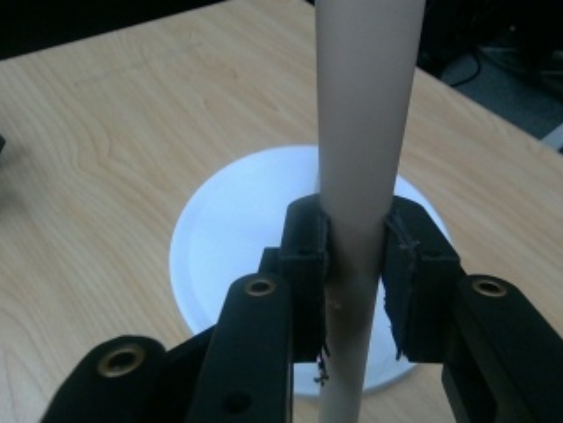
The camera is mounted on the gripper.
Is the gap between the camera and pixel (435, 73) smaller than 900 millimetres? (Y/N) N
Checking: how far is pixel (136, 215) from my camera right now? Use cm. 31.0 centimetres
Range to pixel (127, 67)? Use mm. 437 millimetres
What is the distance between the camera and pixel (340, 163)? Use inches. 3.1 inches
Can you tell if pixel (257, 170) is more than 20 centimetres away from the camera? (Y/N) Y
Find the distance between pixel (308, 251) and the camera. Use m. 0.077 metres
